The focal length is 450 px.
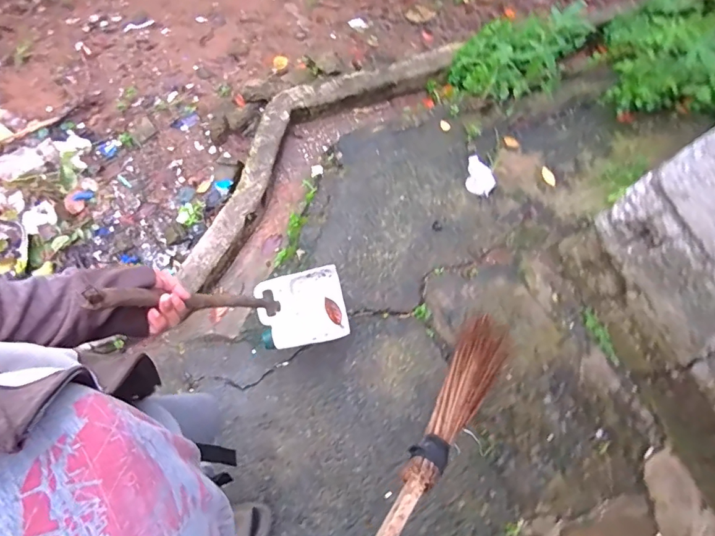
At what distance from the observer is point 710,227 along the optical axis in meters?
1.069

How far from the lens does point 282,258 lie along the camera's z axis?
1543 millimetres

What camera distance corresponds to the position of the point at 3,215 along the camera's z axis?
4.858ft

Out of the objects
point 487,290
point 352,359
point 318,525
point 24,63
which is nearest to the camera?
point 318,525

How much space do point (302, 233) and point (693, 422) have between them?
125.0 cm

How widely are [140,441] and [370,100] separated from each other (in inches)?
71.13

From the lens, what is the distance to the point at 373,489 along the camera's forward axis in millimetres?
1232

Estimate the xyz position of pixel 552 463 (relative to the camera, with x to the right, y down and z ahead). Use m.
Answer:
(0.547, 0.551, 1.318)

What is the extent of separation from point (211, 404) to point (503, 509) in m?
0.878

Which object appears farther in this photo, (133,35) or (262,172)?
(133,35)

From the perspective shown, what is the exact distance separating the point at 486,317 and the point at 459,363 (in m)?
0.219

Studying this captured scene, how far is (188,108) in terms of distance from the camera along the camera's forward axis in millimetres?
1856

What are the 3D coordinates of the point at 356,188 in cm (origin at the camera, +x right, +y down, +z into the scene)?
(-0.7, -28.4, 160.9)

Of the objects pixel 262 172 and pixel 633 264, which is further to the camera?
pixel 262 172

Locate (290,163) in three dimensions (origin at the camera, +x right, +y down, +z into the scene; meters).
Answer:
(-0.261, -0.403, 1.740)

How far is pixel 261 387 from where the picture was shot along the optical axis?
4.427 feet

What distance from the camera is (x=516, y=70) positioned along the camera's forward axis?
71.92 inches

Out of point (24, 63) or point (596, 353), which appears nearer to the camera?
point (596, 353)

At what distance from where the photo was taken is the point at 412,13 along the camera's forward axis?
222.0 cm

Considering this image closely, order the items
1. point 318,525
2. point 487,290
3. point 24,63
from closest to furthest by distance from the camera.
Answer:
1. point 318,525
2. point 487,290
3. point 24,63

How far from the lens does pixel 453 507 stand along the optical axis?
4.083 feet

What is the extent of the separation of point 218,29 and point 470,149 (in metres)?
1.313

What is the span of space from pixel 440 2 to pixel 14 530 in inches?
101.05
